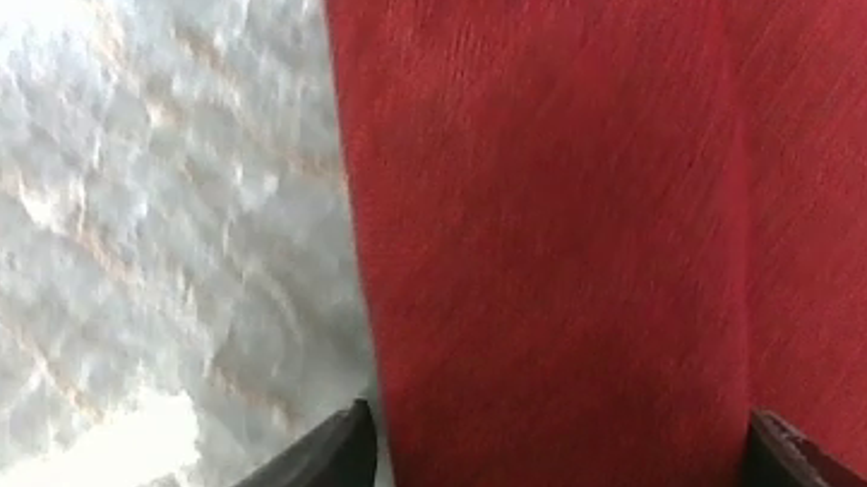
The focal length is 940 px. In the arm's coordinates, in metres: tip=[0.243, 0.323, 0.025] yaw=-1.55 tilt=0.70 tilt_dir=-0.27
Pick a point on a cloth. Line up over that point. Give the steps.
Cloth: pixel (853, 106)
Going straight down, the gripper lands at: (552, 433)
Offset right in the picture ~ 0.055 m
Offset up in the picture ~ 0.050 m
Picture right, in the arm's axes = (cos(yaw), sin(yaw)) = (cos(-1.55), sin(-1.55)) = (0.021, -1.000)
Picture up, in the arm's axes = (-sin(yaw), cos(yaw)) = (1.000, 0.021)
Move = offset right * picture right + offset up * picture up = 0.055 * (0.021, -1.000) + 0.050 * (1.000, 0.021) = (0.051, -0.054) m
New position = tip + move = (0.243, 0.323) + (0.051, -0.054) = (0.294, 0.269) m
Distance to move = sqrt(0.051**2 + (-0.054)**2) = 0.074 m
Lined up before the move (within 0.02 m)? 0.074 >= 0.02, so no
